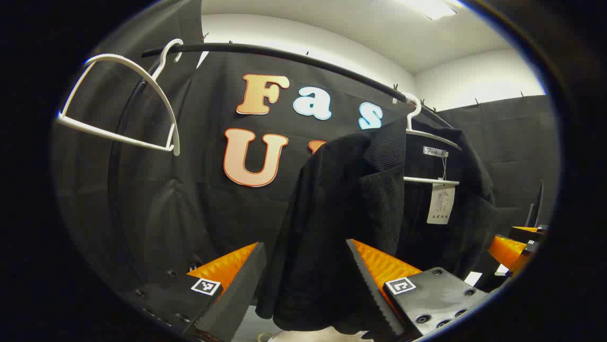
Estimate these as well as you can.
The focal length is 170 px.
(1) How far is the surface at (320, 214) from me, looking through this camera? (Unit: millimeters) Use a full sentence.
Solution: Relative to the camera, the surface at (320, 214) sits at a depth of 293 millimeters.
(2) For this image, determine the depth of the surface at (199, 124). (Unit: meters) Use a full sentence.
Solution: Seen from the camera, the surface at (199, 124) lies at a depth of 0.735 meters.
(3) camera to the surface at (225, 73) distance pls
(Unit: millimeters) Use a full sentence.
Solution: The estimated depth of the surface at (225, 73) from the camera is 747 millimeters.
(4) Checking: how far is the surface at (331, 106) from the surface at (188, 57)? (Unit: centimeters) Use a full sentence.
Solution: A string stretched from the surface at (331, 106) to the surface at (188, 57) would measure 94.7 centimeters.
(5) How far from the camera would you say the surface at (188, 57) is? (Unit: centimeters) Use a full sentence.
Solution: The camera is separated from the surface at (188, 57) by 59.2 centimeters.
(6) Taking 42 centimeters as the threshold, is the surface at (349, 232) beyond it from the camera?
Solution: no
